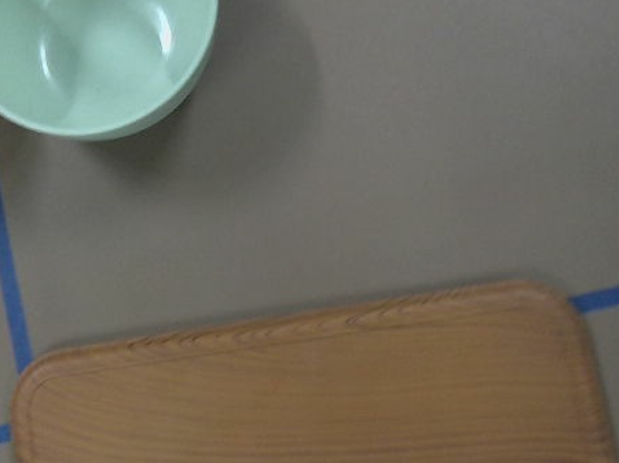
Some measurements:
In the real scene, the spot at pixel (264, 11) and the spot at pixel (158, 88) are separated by 0.076 metres, point to point.
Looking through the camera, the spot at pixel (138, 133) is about 0.361 metres away.
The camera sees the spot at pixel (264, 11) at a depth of 0.374 metres.
